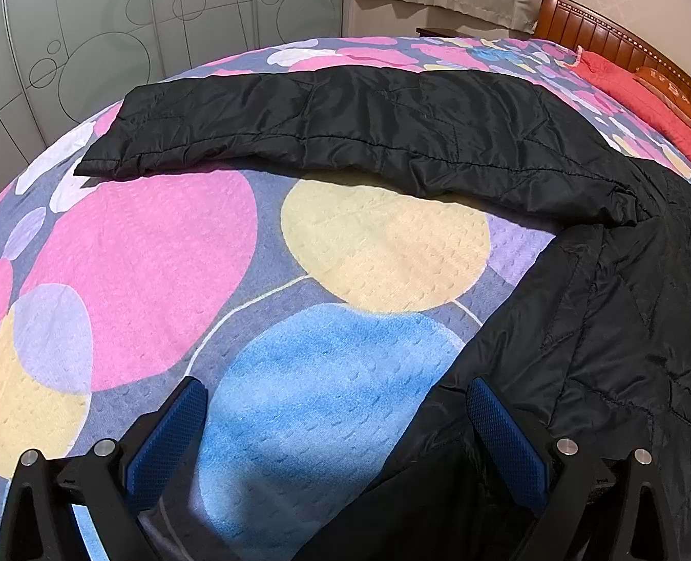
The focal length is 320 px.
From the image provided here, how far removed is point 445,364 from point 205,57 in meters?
2.09

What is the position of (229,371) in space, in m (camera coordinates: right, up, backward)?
(-0.044, -0.035, -0.111)

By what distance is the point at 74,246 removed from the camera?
0.14 metres

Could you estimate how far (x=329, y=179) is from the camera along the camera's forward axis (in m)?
0.18

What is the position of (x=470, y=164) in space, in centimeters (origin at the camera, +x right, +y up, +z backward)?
(7.8, 7.3, -17.7)

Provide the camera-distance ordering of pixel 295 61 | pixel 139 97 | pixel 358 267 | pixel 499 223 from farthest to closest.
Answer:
pixel 295 61 → pixel 139 97 → pixel 499 223 → pixel 358 267

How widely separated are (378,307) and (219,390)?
0.07 m

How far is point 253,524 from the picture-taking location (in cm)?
7.8

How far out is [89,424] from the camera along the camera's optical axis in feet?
0.28

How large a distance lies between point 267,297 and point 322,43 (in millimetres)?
472

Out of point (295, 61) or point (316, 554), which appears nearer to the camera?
point (316, 554)

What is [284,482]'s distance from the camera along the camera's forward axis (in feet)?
0.29

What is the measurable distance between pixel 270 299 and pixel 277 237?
0.04 m

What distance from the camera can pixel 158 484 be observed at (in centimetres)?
6.2

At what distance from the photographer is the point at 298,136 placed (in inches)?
6.92

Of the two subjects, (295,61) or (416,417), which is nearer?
(416,417)

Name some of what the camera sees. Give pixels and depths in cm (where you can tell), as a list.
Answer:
- red pillow (654, 111)
- large black quilted jacket (608, 331)
- bedspread (158, 268): 13.6 cm

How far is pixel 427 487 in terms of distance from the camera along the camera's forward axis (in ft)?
0.28
